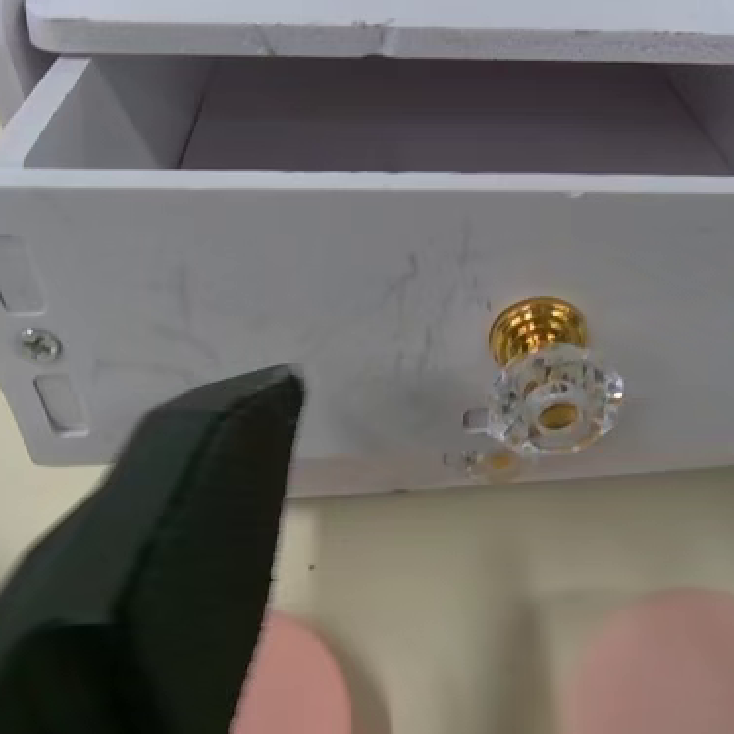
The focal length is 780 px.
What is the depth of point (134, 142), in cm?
13.9
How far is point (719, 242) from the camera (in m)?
0.10
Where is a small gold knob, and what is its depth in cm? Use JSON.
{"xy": [530, 326], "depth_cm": 10.7}
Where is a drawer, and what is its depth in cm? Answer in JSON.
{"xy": [191, 218], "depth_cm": 9.5}
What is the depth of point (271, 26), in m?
0.12
